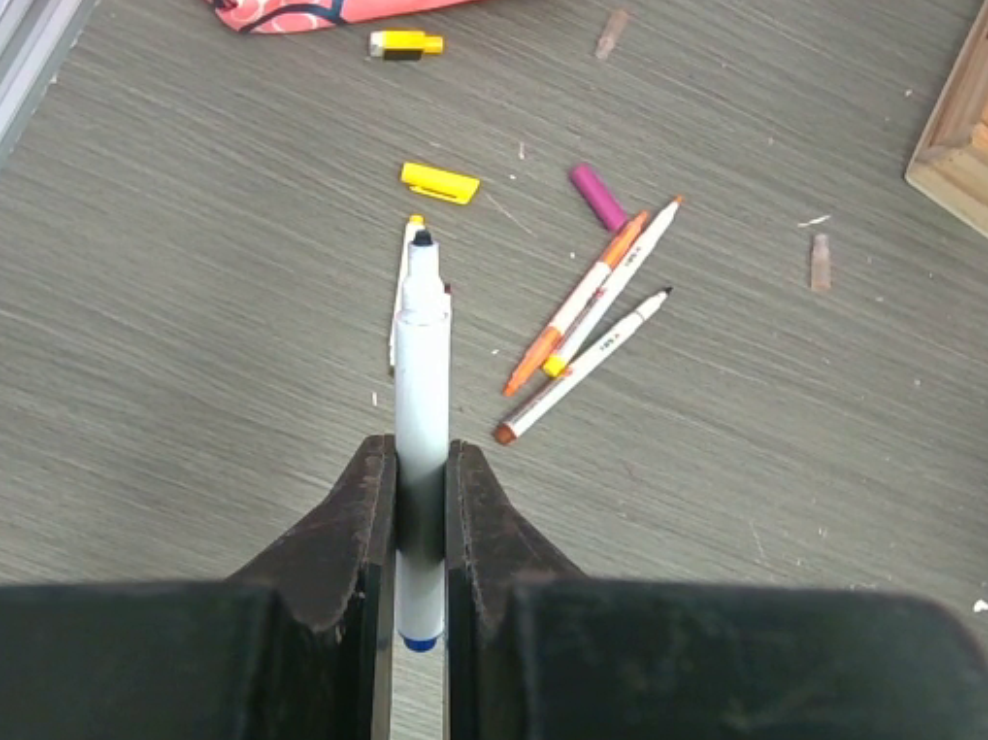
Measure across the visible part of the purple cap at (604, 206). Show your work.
True size ≈ 4.2 cm
Opposite edges: (576, 168), (620, 227)
Apparent size = √((620 - 576)² + (227 - 168)²) = 74 px
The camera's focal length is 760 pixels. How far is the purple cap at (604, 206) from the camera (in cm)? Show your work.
Depth = focal length · true size / apparent size = 760 · 4.2 / 74 = 43.1 cm
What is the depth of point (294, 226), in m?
0.401
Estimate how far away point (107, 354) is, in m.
0.373
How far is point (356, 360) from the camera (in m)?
0.394
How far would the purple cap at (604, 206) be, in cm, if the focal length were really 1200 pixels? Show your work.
Depth = focal length · true size / apparent size = 1200 · 4.2 / 74 = 68.1 cm
